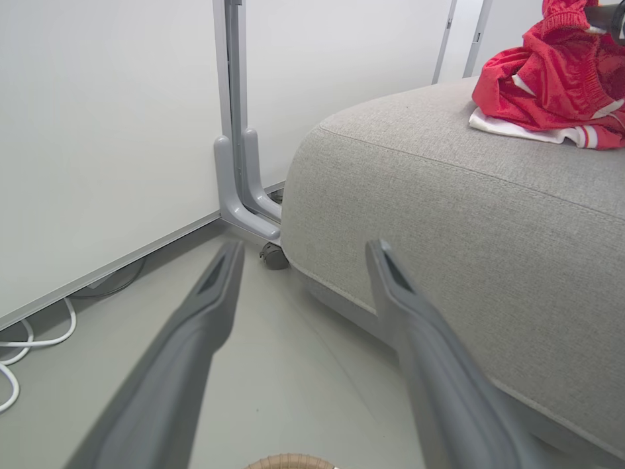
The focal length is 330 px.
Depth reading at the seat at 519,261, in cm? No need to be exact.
30
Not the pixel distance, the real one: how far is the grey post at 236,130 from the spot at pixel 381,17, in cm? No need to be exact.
59
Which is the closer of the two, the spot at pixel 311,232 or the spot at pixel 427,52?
spot at pixel 311,232
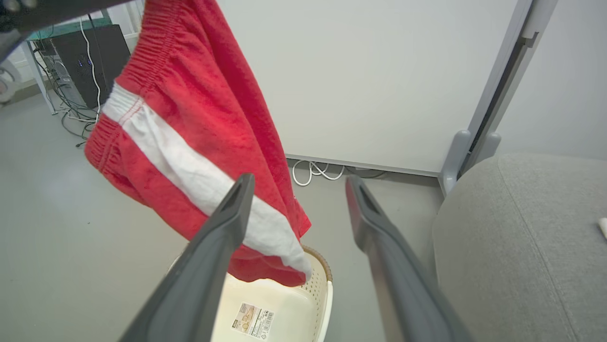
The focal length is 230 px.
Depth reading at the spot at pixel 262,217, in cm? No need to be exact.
16
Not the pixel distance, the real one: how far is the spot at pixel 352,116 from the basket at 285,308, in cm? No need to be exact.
56
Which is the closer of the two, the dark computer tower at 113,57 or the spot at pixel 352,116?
spot at pixel 352,116
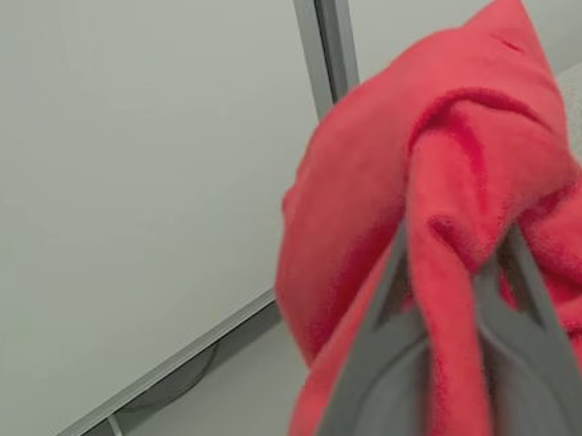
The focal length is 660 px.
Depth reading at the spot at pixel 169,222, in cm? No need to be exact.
75
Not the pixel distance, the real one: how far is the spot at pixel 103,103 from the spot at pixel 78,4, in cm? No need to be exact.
9
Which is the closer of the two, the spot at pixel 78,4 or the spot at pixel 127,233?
spot at pixel 78,4
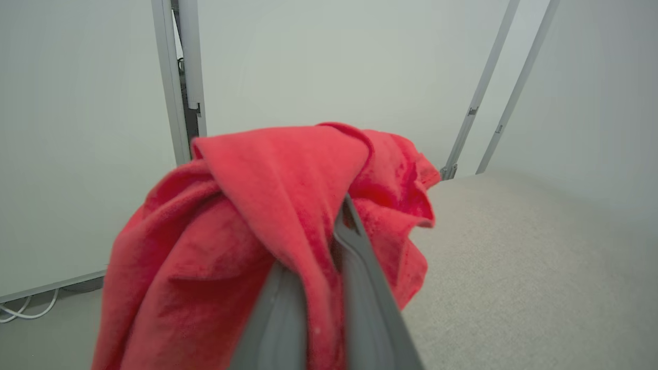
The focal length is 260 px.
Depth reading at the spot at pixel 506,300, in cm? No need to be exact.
38
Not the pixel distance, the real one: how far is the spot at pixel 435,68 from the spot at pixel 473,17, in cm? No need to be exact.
20
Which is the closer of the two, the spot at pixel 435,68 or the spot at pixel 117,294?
spot at pixel 117,294
